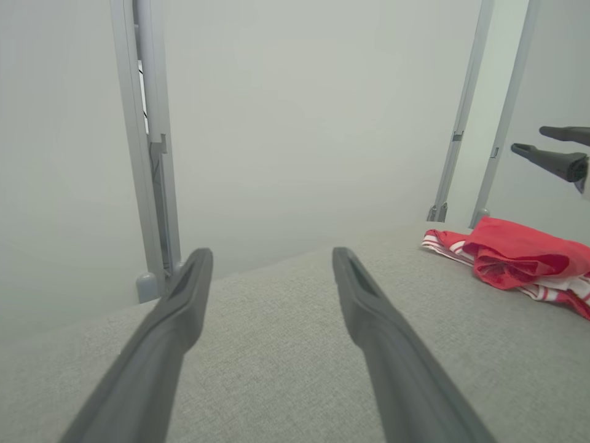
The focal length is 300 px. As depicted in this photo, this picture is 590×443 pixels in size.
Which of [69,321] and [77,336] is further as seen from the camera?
[69,321]

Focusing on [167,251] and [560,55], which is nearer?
[167,251]

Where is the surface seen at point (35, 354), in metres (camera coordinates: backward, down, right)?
(-0.219, 0.106, -0.207)

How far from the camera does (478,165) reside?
3.476 ft

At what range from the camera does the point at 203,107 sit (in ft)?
1.822

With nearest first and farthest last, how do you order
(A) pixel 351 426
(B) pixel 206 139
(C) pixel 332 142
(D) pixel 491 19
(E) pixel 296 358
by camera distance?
(A) pixel 351 426
(E) pixel 296 358
(B) pixel 206 139
(C) pixel 332 142
(D) pixel 491 19

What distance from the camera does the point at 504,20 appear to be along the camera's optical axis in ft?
3.024

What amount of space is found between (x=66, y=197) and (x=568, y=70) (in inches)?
47.63

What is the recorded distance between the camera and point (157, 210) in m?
0.564

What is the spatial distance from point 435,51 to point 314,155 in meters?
0.493

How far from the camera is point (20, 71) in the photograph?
0.380m

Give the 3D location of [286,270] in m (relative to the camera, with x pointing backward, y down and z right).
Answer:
(-0.376, 0.062, -0.010)

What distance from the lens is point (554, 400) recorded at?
0.199 m

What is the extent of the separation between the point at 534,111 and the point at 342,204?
631 mm

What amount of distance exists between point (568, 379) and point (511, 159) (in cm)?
94.0

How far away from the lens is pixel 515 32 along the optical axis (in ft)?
2.971

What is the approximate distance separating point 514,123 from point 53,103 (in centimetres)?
115.8

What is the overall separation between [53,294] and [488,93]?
127.1cm

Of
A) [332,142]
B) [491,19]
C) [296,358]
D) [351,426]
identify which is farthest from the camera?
[491,19]

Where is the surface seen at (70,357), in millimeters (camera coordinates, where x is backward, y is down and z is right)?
(-216, 106, -175)

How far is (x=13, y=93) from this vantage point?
15.01 inches

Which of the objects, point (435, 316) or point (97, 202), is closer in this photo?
point (435, 316)

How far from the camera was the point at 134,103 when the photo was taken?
48.1 centimetres
